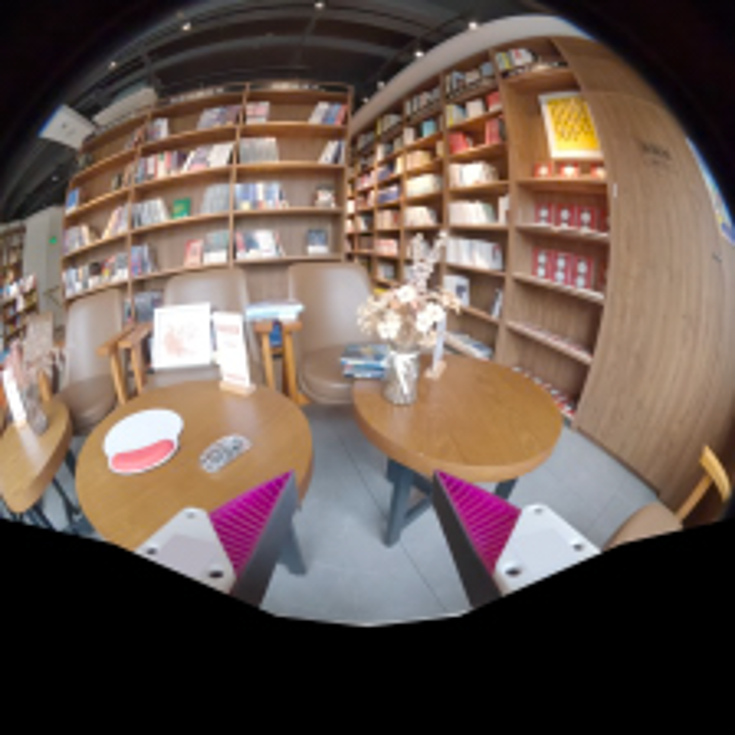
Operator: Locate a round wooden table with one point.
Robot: (182, 487)
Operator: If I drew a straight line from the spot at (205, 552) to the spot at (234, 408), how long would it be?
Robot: 0.7 m
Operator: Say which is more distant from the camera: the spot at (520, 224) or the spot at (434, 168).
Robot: the spot at (434, 168)
